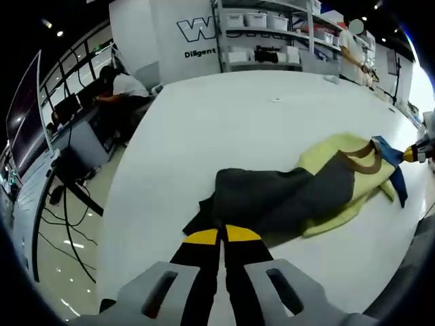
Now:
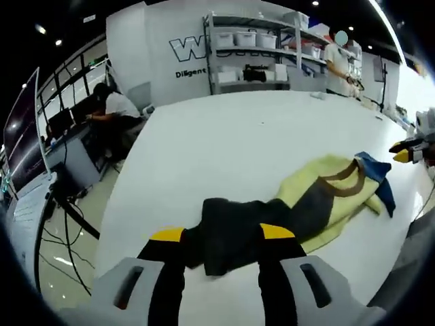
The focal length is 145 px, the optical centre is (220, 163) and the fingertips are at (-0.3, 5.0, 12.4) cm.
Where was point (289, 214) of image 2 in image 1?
[309, 184]
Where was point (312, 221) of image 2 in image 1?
[335, 192]
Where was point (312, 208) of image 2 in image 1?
[334, 180]
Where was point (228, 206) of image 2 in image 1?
[243, 175]
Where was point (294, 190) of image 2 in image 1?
[315, 161]
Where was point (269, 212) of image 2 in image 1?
[290, 180]
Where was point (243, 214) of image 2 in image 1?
[261, 182]
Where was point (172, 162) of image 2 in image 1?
[182, 134]
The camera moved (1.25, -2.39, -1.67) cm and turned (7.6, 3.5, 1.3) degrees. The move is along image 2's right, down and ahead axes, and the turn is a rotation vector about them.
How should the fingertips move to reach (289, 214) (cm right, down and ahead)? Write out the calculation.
Same point in image 1: (309, 184)
Lens distortion: too large to triangulate
Depth by eye ≈ 19.0 cm
Right of the camera ≈ 10.2 cm
Down from the camera ≈ 7.7 cm
From the fingertips = (right, down, depth) − fingertips = (10.2, 7.7, 19.0) − (-0.3, 5.0, 12.4) = (10.5, 2.7, 6.6) cm
Between the fingers? no
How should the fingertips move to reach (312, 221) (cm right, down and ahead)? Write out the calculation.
Same point in image 1: (335, 192)
Lens distortion: too large to triangulate
Depth by eye ≈ 17.1 cm
Right of the camera ≈ 13.6 cm
Down from the camera ≈ 8.6 cm
From the fingertips = (right, down, depth) − fingertips = (13.6, 8.6, 17.1) − (-0.3, 5.0, 12.4) = (13.9, 3.6, 4.7) cm
Between the fingers? no
